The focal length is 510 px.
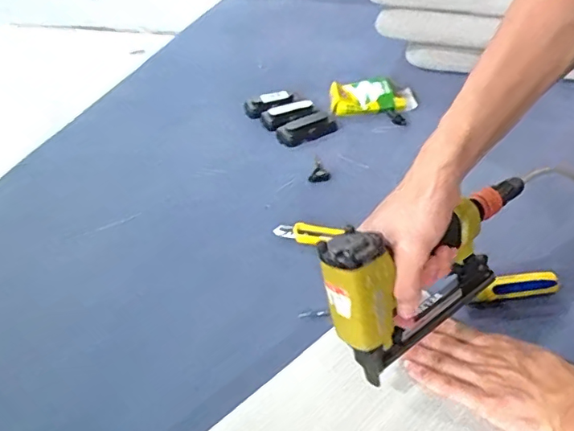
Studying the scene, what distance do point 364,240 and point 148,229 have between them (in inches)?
18.17

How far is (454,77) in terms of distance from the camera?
3.671 feet

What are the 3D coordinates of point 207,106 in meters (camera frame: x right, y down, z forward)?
(-0.168, -0.231, 1.091)

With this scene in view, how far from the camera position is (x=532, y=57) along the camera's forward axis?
403 mm

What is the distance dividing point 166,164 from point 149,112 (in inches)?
7.75

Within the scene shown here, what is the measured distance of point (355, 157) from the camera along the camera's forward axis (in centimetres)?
87.9

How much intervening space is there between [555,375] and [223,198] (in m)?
0.527

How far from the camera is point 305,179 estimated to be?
829 millimetres

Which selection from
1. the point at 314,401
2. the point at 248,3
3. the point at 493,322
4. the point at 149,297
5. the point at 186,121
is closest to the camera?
the point at 314,401

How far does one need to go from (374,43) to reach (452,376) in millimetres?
944

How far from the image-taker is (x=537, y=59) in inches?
15.88

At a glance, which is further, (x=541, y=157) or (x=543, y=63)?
(x=541, y=157)

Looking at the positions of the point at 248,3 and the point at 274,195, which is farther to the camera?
the point at 248,3

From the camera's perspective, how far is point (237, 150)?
2.995 ft

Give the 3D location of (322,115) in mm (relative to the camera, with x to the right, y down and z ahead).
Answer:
(67, -186, 955)

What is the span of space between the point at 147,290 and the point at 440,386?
41.5 centimetres

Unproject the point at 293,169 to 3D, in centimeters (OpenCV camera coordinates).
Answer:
(1.1, -7.7, 85.6)

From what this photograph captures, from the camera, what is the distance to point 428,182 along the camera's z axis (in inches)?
16.43

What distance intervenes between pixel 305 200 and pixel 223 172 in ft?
0.536

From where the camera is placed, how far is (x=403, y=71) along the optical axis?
1.186 metres

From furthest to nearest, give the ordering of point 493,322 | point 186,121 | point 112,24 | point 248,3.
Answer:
point 112,24 > point 248,3 > point 186,121 > point 493,322

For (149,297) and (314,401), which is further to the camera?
(149,297)

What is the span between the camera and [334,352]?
1.719 ft
